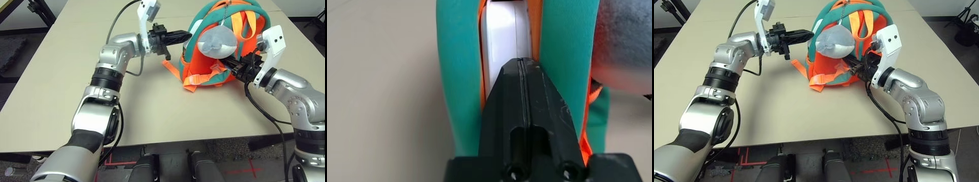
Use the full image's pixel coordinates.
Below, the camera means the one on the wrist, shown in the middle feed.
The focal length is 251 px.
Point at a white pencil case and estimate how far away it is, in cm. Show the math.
Location: (504, 32)
Opposite edges: (482, 48), (530, 45)
Apparent size = √((530 − 482)² + (48 − 45)²) = 48 px
Real size ≈ 2.4 cm
Depth = focal length × real size ÷ apparent size = 251 × 2.4 ÷ 48 = 12.5 cm
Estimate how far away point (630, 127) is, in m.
0.355
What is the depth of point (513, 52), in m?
0.123
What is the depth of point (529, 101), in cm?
8.6
